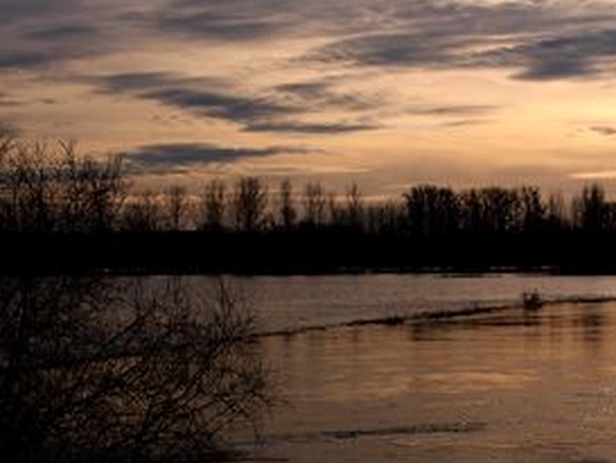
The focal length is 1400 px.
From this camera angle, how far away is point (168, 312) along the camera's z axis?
19242 mm

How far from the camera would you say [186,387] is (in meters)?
18.8

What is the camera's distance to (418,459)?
1848cm

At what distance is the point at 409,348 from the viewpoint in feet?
120

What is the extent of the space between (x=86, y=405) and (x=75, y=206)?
8.25ft

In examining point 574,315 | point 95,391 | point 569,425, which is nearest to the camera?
point 95,391

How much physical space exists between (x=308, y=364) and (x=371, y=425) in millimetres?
10393

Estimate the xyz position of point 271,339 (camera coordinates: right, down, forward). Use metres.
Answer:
(-1.02, 3.08, 40.05)

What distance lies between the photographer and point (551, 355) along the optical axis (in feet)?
112

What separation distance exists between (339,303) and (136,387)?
145 feet

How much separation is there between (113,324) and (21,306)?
239cm

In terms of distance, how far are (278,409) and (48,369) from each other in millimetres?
6655

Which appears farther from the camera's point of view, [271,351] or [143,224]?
[271,351]

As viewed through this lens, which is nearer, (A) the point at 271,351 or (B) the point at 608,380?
(B) the point at 608,380

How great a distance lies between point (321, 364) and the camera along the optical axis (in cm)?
3204

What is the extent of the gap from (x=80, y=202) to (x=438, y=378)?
12.5 meters

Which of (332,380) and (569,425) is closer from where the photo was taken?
(569,425)

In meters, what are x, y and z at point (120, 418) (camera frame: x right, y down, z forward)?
(-2.53, 2.54, 19.26)

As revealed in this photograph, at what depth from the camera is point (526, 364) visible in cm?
3189

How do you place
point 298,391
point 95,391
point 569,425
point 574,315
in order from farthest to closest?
point 574,315 → point 298,391 → point 569,425 → point 95,391

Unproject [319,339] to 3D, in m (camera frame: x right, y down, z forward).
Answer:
(0.33, 3.10, 40.12)

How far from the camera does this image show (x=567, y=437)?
2031 centimetres

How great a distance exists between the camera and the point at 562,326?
45.9m
